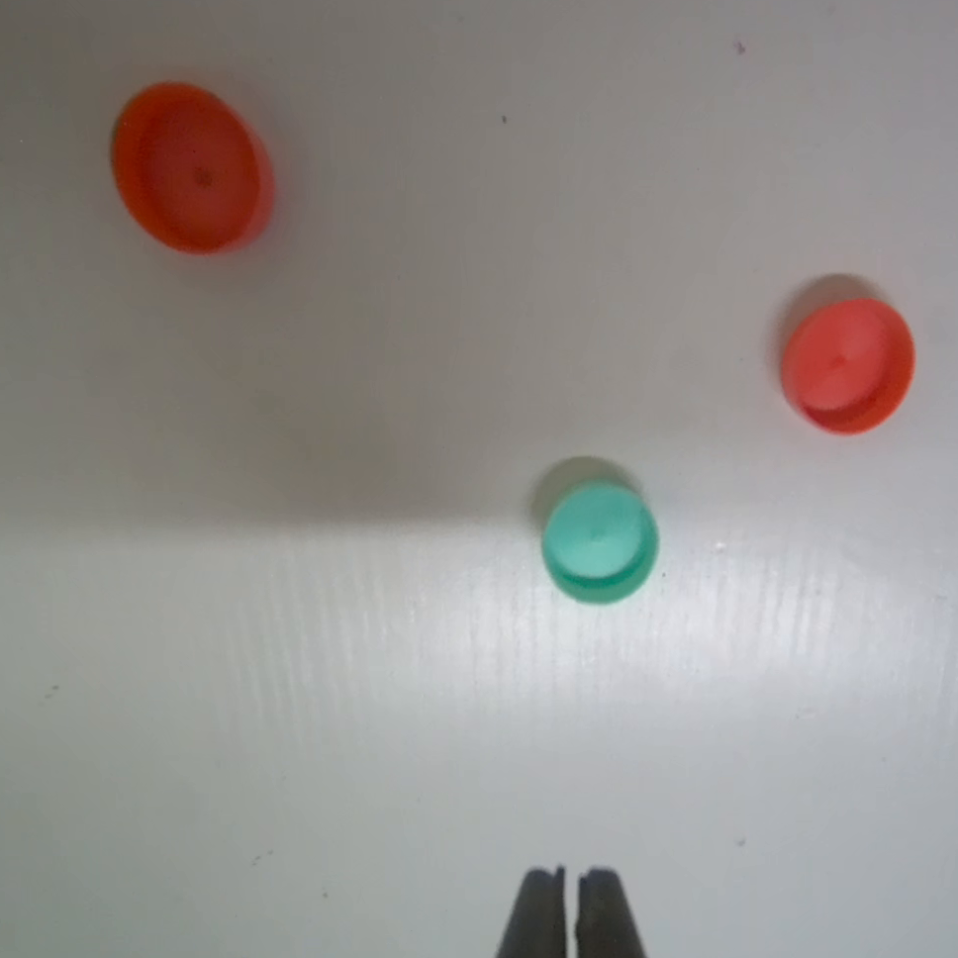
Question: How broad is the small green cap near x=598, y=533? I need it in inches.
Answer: Approximately 1.0 inches.

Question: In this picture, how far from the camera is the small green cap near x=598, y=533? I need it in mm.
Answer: Approximately 152 millimeters.

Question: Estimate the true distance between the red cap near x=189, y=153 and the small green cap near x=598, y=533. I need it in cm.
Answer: Approximately 10.6 centimeters.

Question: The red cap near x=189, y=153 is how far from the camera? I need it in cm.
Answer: Approximately 12.4 centimeters.

